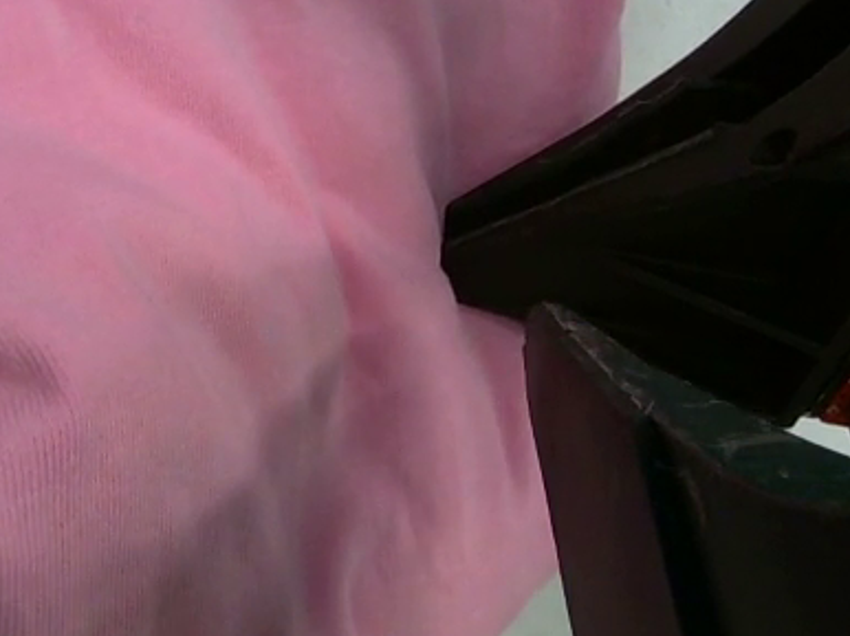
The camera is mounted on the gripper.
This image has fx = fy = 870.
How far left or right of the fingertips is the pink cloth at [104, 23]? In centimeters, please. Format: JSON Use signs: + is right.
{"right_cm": -3.2}
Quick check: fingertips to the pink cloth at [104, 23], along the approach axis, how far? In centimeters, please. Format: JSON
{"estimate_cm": 2.4}
